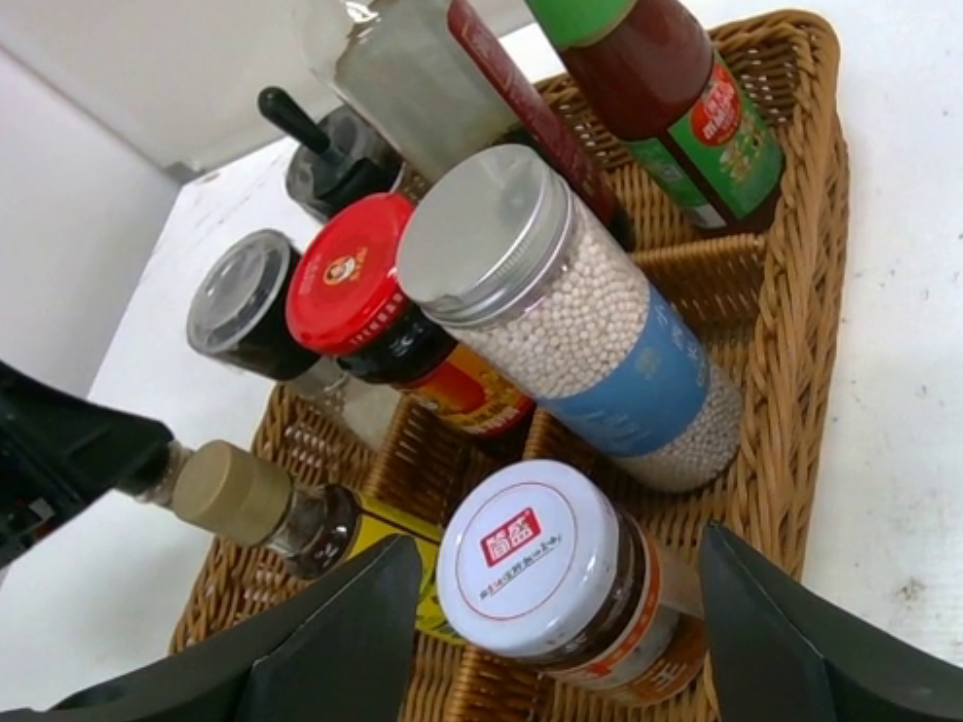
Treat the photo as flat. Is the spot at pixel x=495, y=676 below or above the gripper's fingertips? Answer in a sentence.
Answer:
The spot at pixel x=495, y=676 appears below the gripper's fingertips in the photo.
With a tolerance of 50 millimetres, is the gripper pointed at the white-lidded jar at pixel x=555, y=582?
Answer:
no
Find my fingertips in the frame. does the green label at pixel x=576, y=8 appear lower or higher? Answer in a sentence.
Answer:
In the frame, the green label at pixel x=576, y=8 appears higher than the fingertips.
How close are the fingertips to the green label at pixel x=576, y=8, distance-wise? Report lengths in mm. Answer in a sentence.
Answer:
The gap is 204 millimetres.
